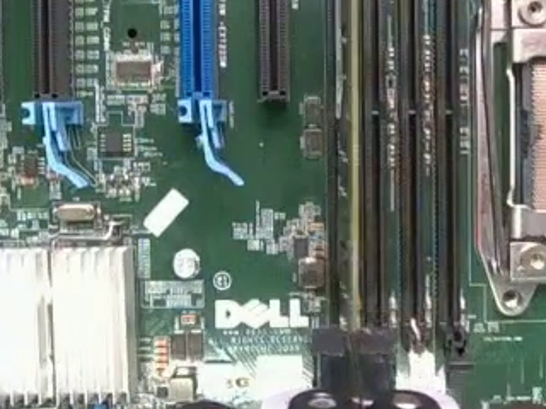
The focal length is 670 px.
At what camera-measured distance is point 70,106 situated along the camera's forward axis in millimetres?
185

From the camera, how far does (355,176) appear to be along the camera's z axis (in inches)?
7.41

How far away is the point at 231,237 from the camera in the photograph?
0.194 m

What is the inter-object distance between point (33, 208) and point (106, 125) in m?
0.032

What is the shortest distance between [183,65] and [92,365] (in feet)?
0.283

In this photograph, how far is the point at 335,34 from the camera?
185 millimetres

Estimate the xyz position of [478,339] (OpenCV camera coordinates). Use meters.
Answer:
(0.059, 0.039, 0.195)

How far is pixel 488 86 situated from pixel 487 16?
2.0 centimetres

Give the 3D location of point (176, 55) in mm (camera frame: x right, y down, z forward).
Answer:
(-27, -42, 189)

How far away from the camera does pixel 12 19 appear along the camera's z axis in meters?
0.189

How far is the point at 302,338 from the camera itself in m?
0.197

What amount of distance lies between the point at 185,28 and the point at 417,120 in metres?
0.069

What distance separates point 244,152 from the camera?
0.628 ft

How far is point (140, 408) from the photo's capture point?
20.0 centimetres

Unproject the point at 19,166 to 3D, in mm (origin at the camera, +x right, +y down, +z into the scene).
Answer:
(-72, -11, 194)

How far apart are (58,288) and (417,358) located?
0.098 meters

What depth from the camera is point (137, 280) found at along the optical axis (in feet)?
0.644

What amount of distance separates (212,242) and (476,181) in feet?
0.253
